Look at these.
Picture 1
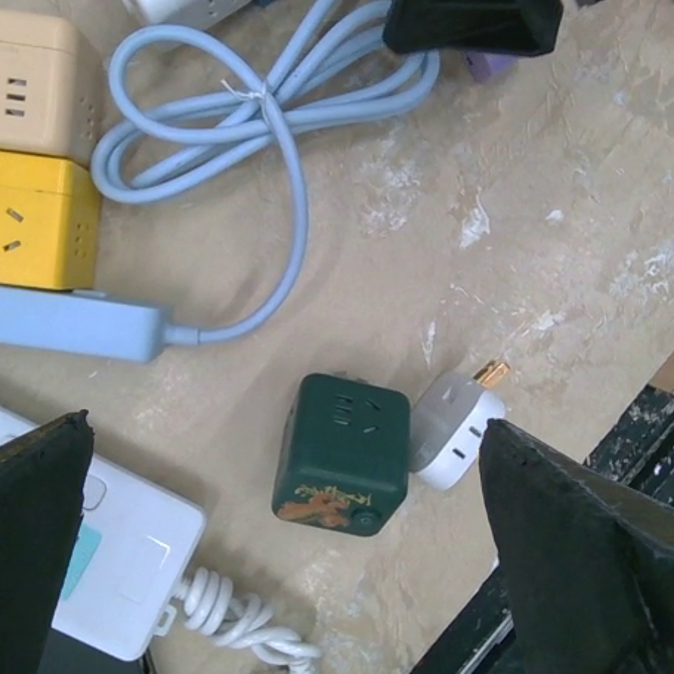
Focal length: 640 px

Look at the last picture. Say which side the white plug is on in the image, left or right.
Right
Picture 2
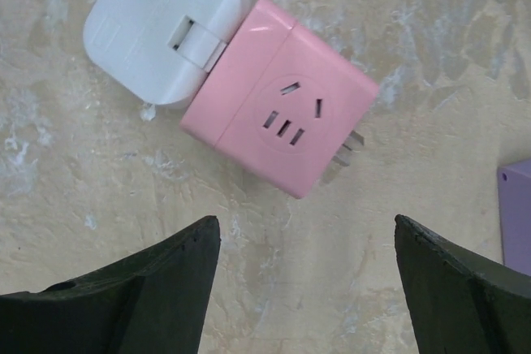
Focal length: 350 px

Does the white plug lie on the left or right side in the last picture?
Left
